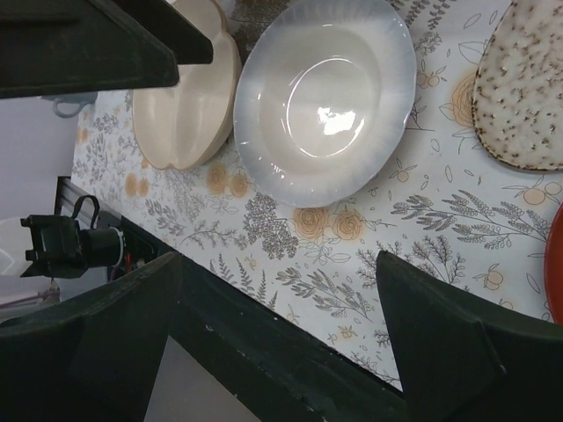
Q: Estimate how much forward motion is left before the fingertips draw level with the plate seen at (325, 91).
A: around 21.5 centimetres
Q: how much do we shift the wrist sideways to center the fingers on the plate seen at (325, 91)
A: right: 4.2 centimetres
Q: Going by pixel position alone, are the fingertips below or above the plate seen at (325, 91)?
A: below
